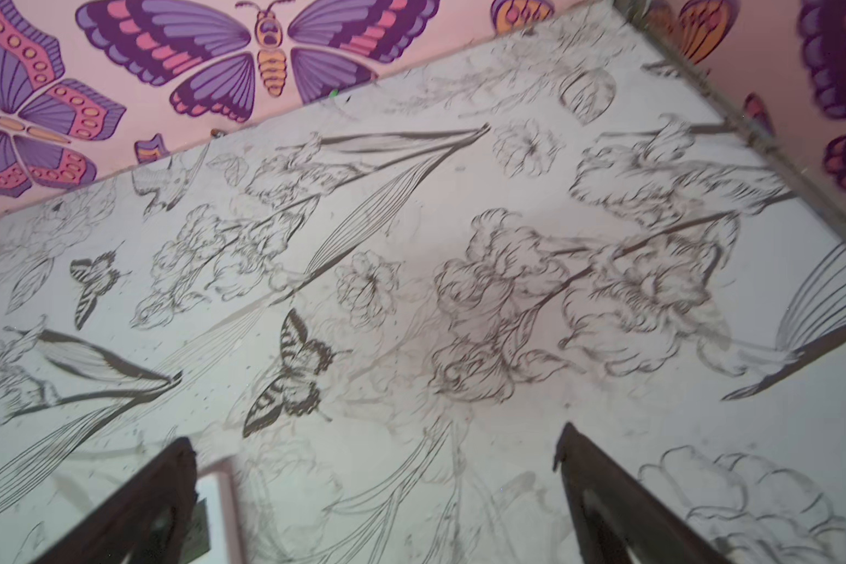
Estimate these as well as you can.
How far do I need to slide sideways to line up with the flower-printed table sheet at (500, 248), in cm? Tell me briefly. Around 9.7 centimetres to the right.
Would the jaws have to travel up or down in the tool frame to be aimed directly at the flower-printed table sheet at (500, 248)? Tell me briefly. Shift down.
